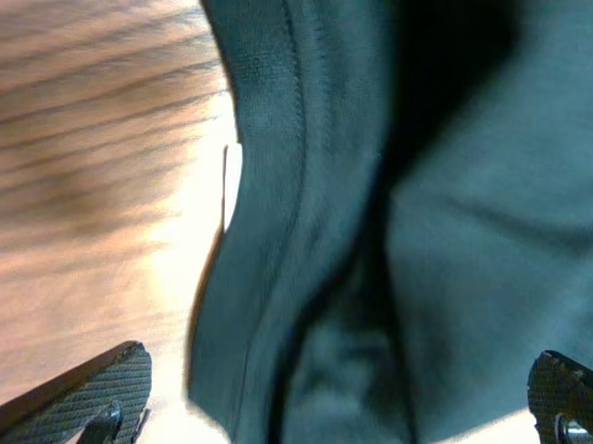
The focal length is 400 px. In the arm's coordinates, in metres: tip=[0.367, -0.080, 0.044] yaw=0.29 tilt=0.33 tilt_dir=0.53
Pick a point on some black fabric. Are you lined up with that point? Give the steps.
Black fabric: at (477, 135)
Where the gripper would land: (293, 267)
Error right in the picture: about 0.066 m
Error up in the picture: about 0.044 m
Picture right, in the arm's axes = (cos(yaw), sin(yaw)) = (cos(0.29), sin(0.29)) = (0.958, 0.286)
Picture up, in the arm's axes = (-sin(yaw), cos(yaw)) = (-0.286, 0.958)
Move = error right * picture right + error up * picture up = 0.066 * (0.958, 0.286) + 0.044 * (-0.286, 0.958) = (0.051, 0.061) m
Goal = tip + move = (0.367, -0.080) + (0.051, 0.061) = (0.418, -0.019) m
Length of the move = sqrt(0.051^2 + 0.061^2) = 0.080 m
Lined up (within 0.02 m)? 0.080 >= 0.02, so no
